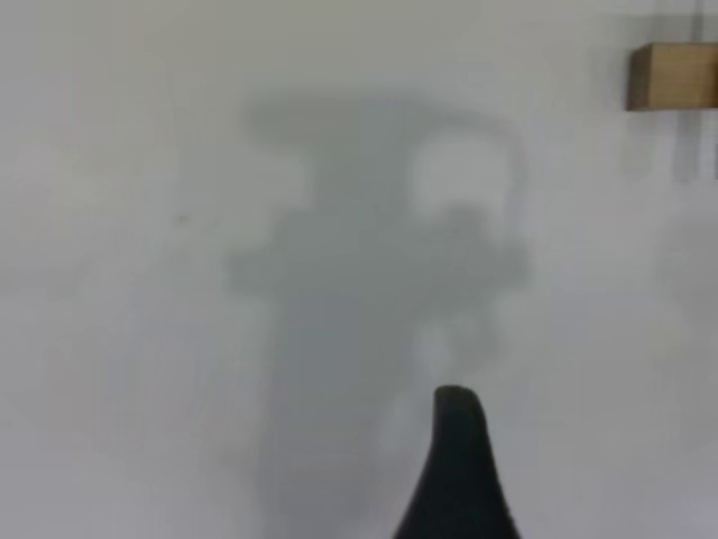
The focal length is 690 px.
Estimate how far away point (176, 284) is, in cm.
38.1
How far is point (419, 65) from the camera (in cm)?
36.2
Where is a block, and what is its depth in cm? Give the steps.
Position in the image: (674, 75)
Edge pixels: (672, 43), (672, 108)
Size in the image = 108 - 43 = 65 px
Actual size ≈ 3.0 cm
Depth = focal length * actual size / size in the image = 690 * 3.0 / 65 = 31.8 cm
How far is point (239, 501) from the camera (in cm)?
39.6
